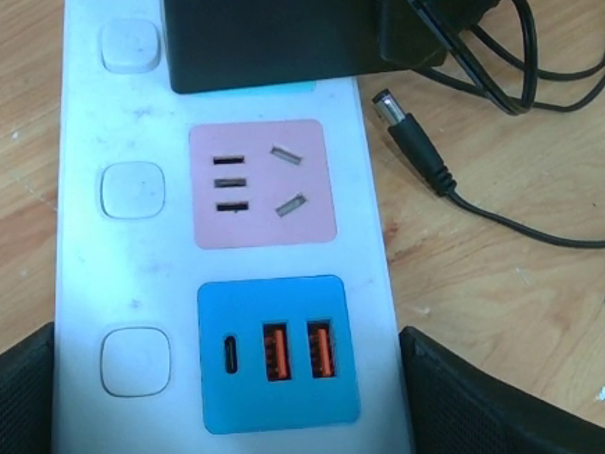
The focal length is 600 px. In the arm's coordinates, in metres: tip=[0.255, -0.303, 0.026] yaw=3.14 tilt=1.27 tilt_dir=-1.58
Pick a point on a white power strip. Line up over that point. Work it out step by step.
White power strip: pixel (81, 274)
Spot straight below the gripper: (240, 339)
Gap right in the image ≈ -0.037 m
Gap up in the image ≈ 0.010 m
Image right, in the arm's axes = (cos(yaw), sin(yaw)) = (cos(3.14), sin(3.14)) = (-1.000, 0.002)
Image up, in the arm's axes = (-sin(yaw), cos(yaw)) = (-0.002, -1.000)
Move = gap right * image right + gap up * image up = -0.037 * (-1.000, 0.002) + 0.010 * (-0.002, -1.000) = (0.037, -0.010) m
Goal = tip + move = (0.255, -0.303) + (0.037, -0.010) = (0.292, -0.313) m
Distance to move = sqrt(0.037^2 + (-0.010)^2) = 0.038 m
Lined up before the move (within 0.02 m)? 0.038 >= 0.02, so no
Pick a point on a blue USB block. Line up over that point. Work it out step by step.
Blue USB block: pixel (279, 354)
Spot straight below the gripper: (240, 339)
Gap right in the image ≈ 0.008 m
Gap up in the image ≈ -0.007 m
Image right, in the arm's axes = (cos(yaw), sin(yaw)) = (cos(3.14), sin(3.14)) = (-1.000, 0.002)
Image up, in the arm's axes = (-sin(yaw), cos(yaw)) = (-0.002, -1.000)
Move = gap right * image right + gap up * image up = 0.008 * (-1.000, 0.002) + (-0.007) * (-0.002, -1.000) = (-0.008, 0.007) m
Goal = tip + move = (0.255, -0.303) + (-0.008, 0.007) = (0.247, -0.296) m
Distance to move = sqrt((-0.008)^2 + 0.007^2) = 0.011 m
Lined up before the move (within 0.02 m)? 0.011 < 0.02, so yes
